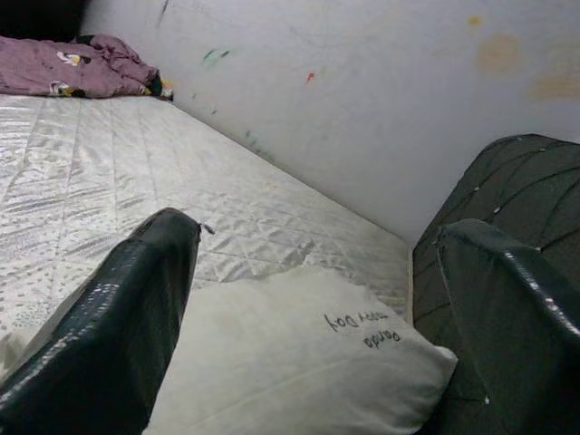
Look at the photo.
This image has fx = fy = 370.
1. Say which is nearer to the lens: the spot at x=507, y=145 or the spot at x=157, y=383. Answer in JSON.
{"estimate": "spot at x=157, y=383"}
2. Give an estimate of the distance between the spot at x=180, y=131 and the spot at x=157, y=383. (Unit: meters) Roughly is fine. Answer in JSON.
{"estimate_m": 1.38}
3. From the camera's point of view, which is nearer: the spot at x=261, y=347 or the spot at x=24, y=138? Answer in JSON.
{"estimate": "spot at x=261, y=347"}
4. the depth at the spot at x=469, y=277? (Unit: meters) Roughly is fine. Answer in JSON.
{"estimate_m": 0.09}
